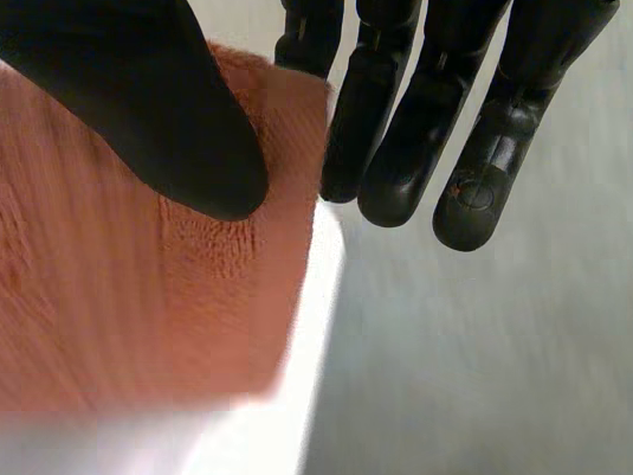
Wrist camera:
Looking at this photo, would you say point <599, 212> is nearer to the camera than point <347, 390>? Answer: Yep.
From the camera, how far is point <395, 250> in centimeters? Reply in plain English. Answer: Approximately 64.5 cm.
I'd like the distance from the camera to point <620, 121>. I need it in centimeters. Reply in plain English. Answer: It's 51.5 cm away.
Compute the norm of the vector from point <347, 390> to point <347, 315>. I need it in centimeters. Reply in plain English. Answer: 11.5 cm
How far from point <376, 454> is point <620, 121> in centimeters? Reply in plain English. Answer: About 54.6 cm apart.
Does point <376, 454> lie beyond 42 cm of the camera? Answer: Yep.
